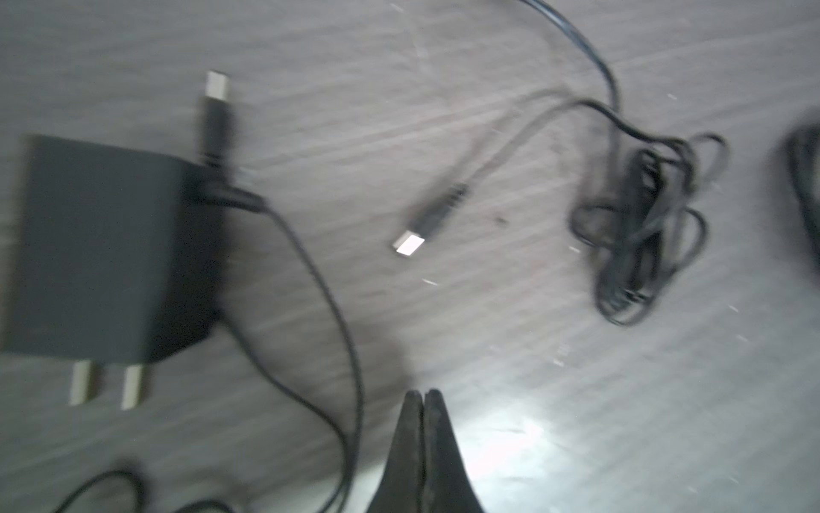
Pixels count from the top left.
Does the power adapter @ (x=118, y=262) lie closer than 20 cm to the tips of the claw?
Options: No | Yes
Yes
